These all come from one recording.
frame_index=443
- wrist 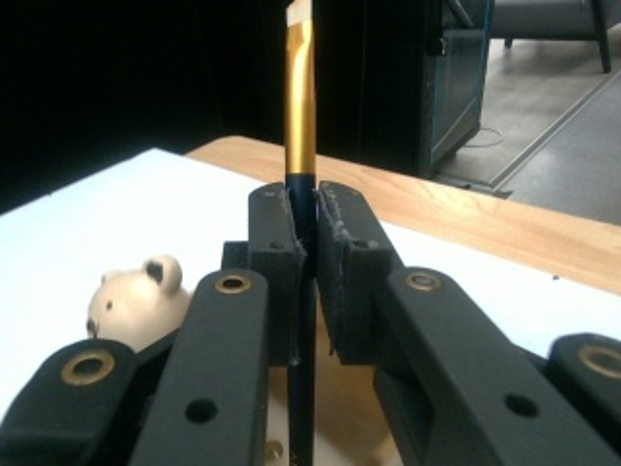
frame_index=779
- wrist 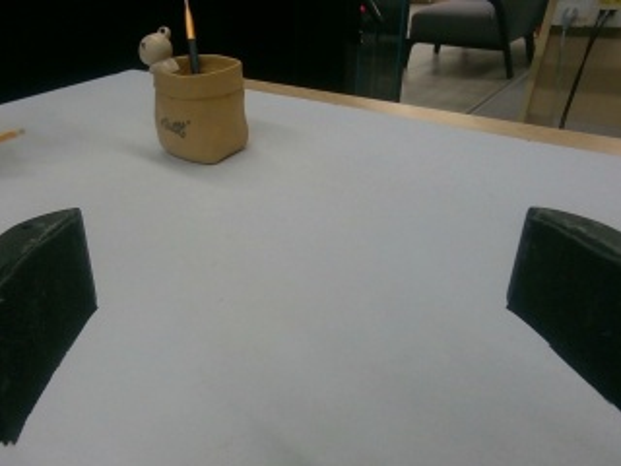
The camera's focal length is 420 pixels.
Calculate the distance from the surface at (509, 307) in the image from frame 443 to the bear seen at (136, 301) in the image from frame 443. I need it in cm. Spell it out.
nineteen centimetres
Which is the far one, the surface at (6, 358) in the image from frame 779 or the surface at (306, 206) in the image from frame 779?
the surface at (306, 206) in the image from frame 779
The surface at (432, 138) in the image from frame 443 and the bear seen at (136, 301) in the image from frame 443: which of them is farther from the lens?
the surface at (432, 138) in the image from frame 443
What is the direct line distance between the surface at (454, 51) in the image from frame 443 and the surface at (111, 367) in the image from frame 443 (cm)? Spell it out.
one hundred seventy-seven centimetres
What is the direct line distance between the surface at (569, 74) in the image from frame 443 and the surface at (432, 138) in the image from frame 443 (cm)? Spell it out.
one hundred seventy-eight centimetres
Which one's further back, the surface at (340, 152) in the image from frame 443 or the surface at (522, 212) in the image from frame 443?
the surface at (340, 152) in the image from frame 443
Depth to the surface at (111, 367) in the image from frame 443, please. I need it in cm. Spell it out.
six centimetres
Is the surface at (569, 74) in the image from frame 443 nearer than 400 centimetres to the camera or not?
yes
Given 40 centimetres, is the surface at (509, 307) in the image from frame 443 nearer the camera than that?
yes
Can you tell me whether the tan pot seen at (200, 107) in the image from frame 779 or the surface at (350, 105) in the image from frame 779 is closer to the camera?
the tan pot seen at (200, 107) in the image from frame 779
